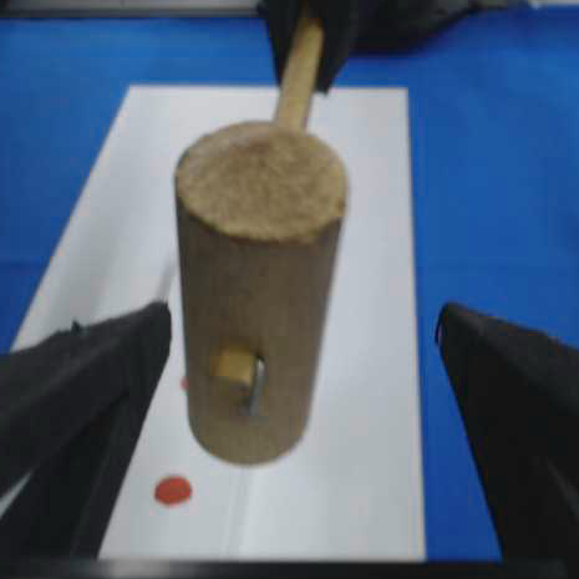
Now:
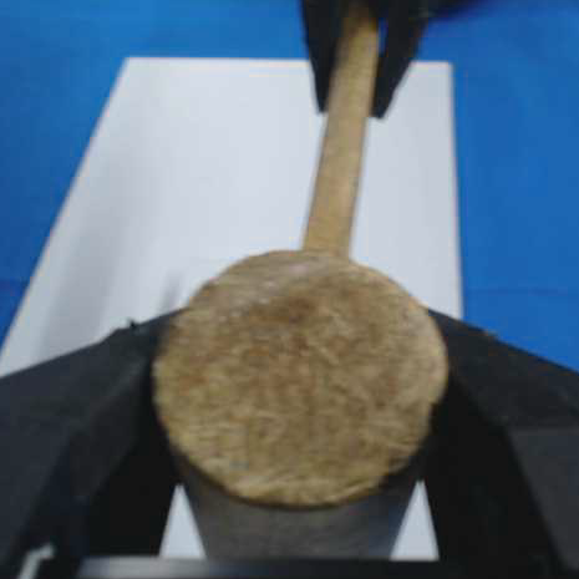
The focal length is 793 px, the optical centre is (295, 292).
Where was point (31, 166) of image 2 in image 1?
[47, 174]
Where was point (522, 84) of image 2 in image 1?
[468, 107]
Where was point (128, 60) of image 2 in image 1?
[130, 87]
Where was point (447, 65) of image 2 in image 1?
[405, 90]
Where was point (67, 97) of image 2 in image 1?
[77, 120]
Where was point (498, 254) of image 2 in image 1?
[446, 239]
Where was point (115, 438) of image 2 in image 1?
on the gripper
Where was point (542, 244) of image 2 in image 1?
[482, 231]
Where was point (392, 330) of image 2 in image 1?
moved
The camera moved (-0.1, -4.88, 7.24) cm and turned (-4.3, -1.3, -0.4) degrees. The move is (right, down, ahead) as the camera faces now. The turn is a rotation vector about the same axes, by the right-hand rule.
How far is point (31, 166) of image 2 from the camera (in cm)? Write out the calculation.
Match in image 1: (47, 174)
Lens distortion: small
Corrected for the turn = (47, 174) rotated by (4.3, 1.3, 0.4) degrees = (64, 112)
Parallax in y = 112 - 166 = -54 px
Pixels from centre = 112 - 292 = -180 px
Depth = (focal length * move down - pixels from centre * move ahead) / parallax = (793 * (-4.88) - (-180) * 7.24) / (-54) = (-3869.84 - (-1303.2)) / (-54) = -2566.64 / (-54) = 47.5 cm
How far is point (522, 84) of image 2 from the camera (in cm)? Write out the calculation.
Match in image 1: (468, 107)
Lens distortion: small
Corrected for the turn = (468, 107) rotated by (4.3, 1.3, 0.4) degrees = (492, 43)
Parallax in y = 43 - 84 = -41 px
Pixels from centre = 43 - 292 = -249 px
Depth = (focal length * move down - pixels from centre * move ahead) / parallax = (793 * (-4.88) - (-249) * 7.24) / (-41) = (-3869.84 - (-1802.76)) / (-41) = -2067.08 / (-41) = 50.4 cm
